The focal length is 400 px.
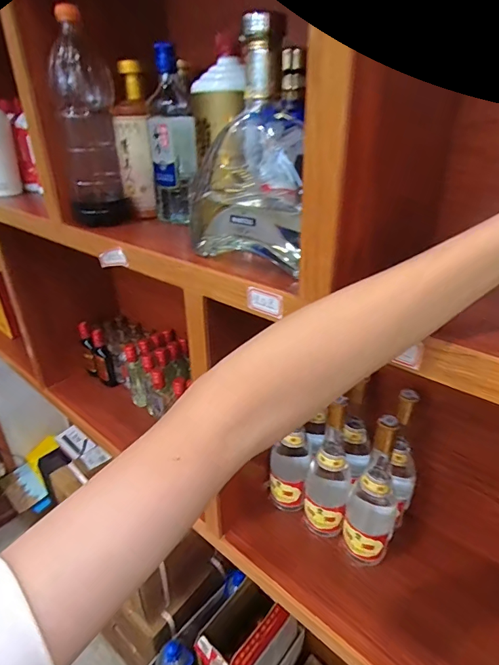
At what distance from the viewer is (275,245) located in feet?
1.386

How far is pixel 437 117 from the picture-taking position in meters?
0.424

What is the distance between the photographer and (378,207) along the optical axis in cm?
37.1

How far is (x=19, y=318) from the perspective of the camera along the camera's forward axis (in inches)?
47.36

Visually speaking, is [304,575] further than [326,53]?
Yes

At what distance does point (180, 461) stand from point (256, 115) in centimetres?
34.0

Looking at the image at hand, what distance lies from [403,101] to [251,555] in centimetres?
68.2

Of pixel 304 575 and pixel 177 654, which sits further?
pixel 177 654

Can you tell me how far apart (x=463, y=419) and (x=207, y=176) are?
0.550 meters

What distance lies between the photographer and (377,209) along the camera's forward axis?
0.370m

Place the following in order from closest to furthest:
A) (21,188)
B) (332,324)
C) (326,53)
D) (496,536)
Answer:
(332,324), (326,53), (496,536), (21,188)

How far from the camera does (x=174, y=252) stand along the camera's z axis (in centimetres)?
66.4

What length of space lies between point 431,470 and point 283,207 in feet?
1.721

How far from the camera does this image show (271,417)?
0.246m

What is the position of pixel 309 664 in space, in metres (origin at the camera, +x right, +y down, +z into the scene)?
(0.167, 0.918, 1.127)

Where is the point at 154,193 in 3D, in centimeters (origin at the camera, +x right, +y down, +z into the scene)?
(-15.5, -22.5, 65.1)

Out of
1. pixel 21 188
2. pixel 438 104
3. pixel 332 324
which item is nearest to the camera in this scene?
pixel 332 324

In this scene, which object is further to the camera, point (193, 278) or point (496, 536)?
point (496, 536)

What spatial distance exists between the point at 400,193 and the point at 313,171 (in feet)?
0.430

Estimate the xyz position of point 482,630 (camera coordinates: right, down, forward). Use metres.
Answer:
(0.329, 0.420, 0.577)

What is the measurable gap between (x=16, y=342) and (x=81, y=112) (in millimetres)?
1006

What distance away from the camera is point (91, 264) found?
1064 millimetres

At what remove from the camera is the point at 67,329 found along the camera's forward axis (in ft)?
4.230
